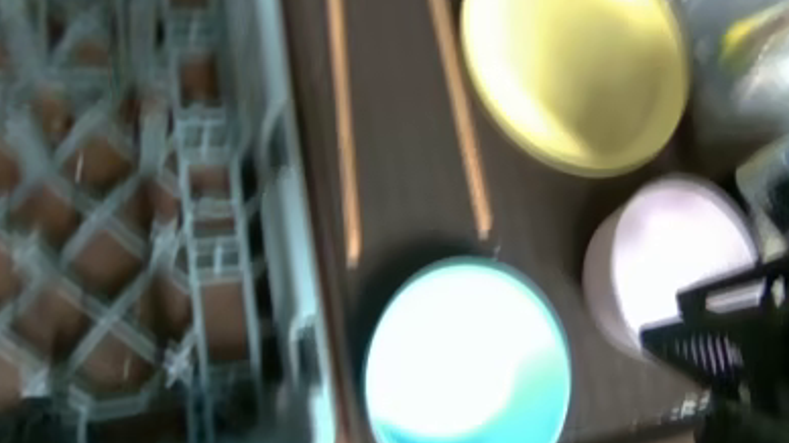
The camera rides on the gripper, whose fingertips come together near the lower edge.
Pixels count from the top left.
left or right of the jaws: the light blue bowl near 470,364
right

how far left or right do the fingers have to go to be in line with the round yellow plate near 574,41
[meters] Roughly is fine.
right 0.15

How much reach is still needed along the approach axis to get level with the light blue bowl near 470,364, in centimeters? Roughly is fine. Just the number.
24

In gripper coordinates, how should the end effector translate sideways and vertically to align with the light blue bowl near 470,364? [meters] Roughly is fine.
right 0.06, then down 0.19

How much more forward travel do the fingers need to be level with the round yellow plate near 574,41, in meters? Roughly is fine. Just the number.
0.42

